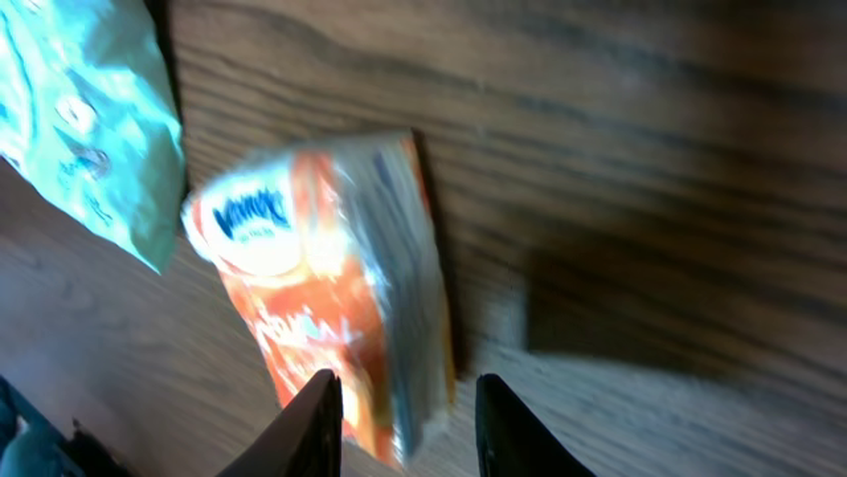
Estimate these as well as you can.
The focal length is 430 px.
Determine how far the end effector tips are from the blue-teal glossy packet located at (89, 123). Measure in cm. Use a full sentence.
From the end effector fingertips to the blue-teal glossy packet located at (89, 123) it is 12.5 cm.

Quick sanity check: is the orange packet located at (310, 223) closer than 6.8 cm to the end effector tips?
yes

